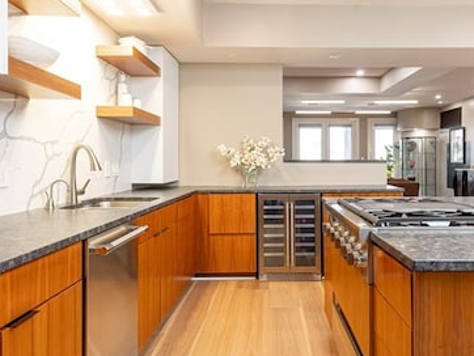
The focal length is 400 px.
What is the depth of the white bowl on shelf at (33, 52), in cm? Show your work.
Opposite edges: (8, 42), (57, 59)
Real span ≈ 22.0 cm
Apparent span = sqrt((57 - 8)^2 + (59 - 42)^2) = 52 px
Depth = focal length * real span / apparent span = 400 * 22.0 / 52 = 169.2 cm
